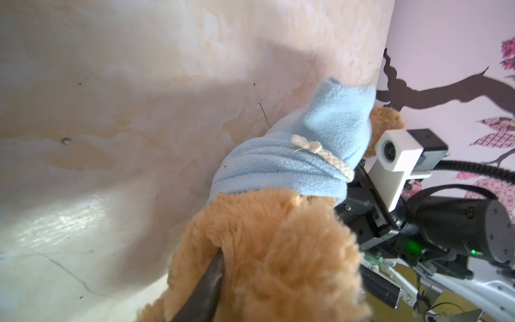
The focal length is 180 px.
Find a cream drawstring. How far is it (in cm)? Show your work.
Position in the image: (313, 146)
Endpoints: (292, 138), (354, 174)
Span in pixels = sqrt((354 - 292)**2 + (174 - 138)**2) = 72 px
Actual span ~ 4.8 cm
Distance = focal length * actual span / span in pixels = 180 * 4.8 / 72 = 12.0 cm
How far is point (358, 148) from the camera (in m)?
0.129
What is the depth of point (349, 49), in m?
0.330
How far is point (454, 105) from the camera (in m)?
0.501
